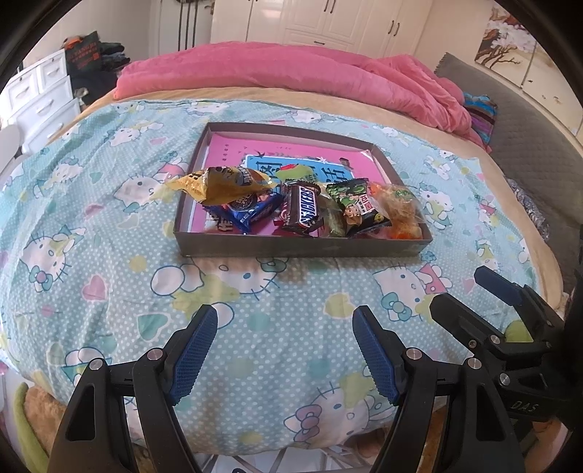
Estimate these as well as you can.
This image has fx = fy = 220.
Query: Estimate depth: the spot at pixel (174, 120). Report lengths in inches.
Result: 13.6 inches
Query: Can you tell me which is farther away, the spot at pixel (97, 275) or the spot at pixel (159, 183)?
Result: The spot at pixel (159, 183)
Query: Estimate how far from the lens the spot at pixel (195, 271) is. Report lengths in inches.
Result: 7.9 inches
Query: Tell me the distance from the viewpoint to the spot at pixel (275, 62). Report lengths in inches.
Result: 19.7 inches
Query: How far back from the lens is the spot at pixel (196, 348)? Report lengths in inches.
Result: 3.4 inches
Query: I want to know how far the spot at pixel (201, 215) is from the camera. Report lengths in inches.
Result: 9.2 inches
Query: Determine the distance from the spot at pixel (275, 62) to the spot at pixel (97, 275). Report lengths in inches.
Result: 27.4 inches
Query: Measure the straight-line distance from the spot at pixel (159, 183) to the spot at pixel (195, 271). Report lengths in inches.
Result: 5.8 inches
